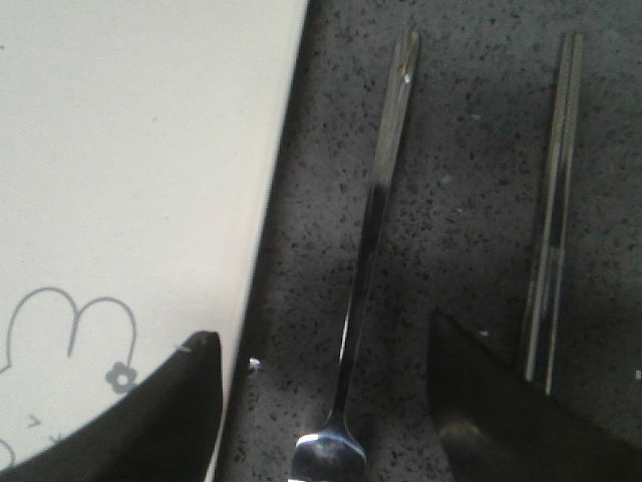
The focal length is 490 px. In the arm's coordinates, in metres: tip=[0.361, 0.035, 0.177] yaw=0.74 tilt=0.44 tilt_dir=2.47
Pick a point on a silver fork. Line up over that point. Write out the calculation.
Silver fork: pixel (328, 456)
Going straight down, the gripper lands at: (341, 331)
Gap right in the picture ≈ -0.006 m
Gap up in the picture ≈ -0.042 m
Picture right, in the arm's axes = (cos(yaw), sin(yaw)) = (cos(0.74), sin(0.74)) = (0.738, 0.674)
Picture up, in the arm's axes = (-sin(yaw), cos(yaw)) = (-0.674, 0.738)
Move = gap right * picture right + gap up * picture up = -0.006 * (0.738, 0.674) + (-0.042) * (-0.674, 0.738) = (0.024, -0.035) m
Target = tip + move = (0.361, 0.035) + (0.024, -0.035) = (0.385, 0.000) m
Length of the move = sqrt(0.024^2 + (-0.035)^2) = 0.042 m
Lined up already (within 0.02 m)? 0.042 >= 0.02, so no
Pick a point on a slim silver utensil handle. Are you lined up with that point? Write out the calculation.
Slim silver utensil handle: pixel (404, 57)
Going straight down, the gripper lands at: (341, 331)
Gap right in the picture ≈ 0.025 m
Gap up in the picture ≈ 0.098 m
Picture right, in the arm's axes = (cos(yaw), sin(yaw)) = (cos(0.74), sin(0.74)) = (0.738, 0.674)
Picture up, in the arm's axes = (-sin(yaw), cos(yaw)) = (-0.674, 0.738)
Move = gap right * picture right + gap up * picture up = 0.025 * (0.738, 0.674) + 0.098 * (-0.674, 0.738) = (-0.048, 0.089) m
Target = tip + move = (0.361, 0.035) + (-0.048, 0.089) = (0.313, 0.124) m
Length of the move = sqrt((-0.048)^2 + 0.089^2) = 0.101 m
Lined up (within 0.02 m)? 0.101 >= 0.02, so no
